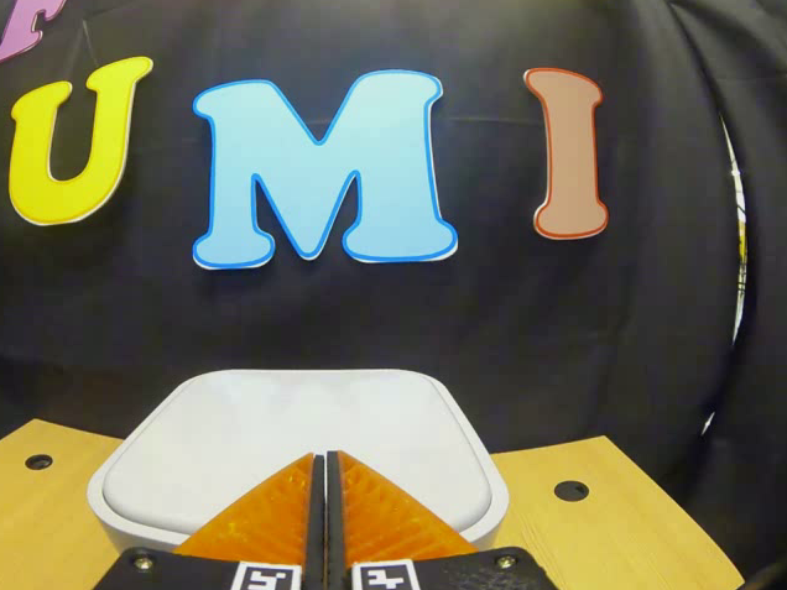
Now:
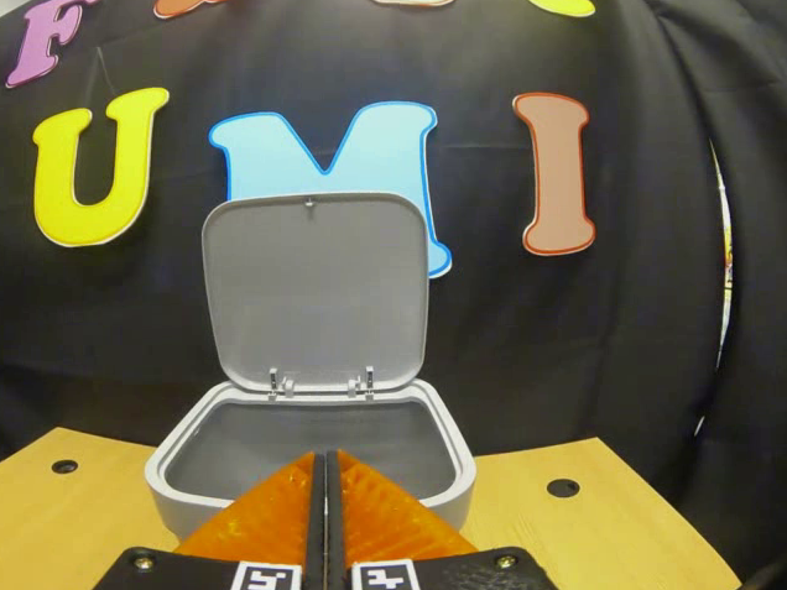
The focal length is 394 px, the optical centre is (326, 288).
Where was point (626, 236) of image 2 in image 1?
[639, 224]
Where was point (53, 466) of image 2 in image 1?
[27, 462]
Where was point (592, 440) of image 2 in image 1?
[599, 439]
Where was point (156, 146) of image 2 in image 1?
[136, 117]
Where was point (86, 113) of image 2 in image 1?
[66, 85]
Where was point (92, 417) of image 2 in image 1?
[68, 409]
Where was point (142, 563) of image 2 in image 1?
on the gripper
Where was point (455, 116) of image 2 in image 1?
[462, 88]
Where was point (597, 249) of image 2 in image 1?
[608, 235]
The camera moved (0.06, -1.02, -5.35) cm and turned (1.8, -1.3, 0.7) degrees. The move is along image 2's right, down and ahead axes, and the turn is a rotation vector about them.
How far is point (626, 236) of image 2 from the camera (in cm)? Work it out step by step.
Same point in image 1: (639, 224)
Lens distortion: too large to triangulate
Estimated depth ~ 53.8 cm
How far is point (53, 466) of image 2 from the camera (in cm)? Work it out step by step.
Same point in image 1: (27, 462)
Lens distortion: too large to triangulate
Estimated depth ~ 54.9 cm
